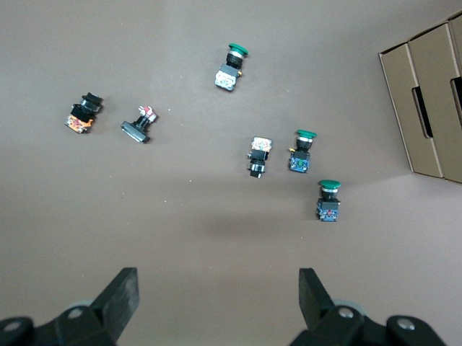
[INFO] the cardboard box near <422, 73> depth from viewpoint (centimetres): 42.9
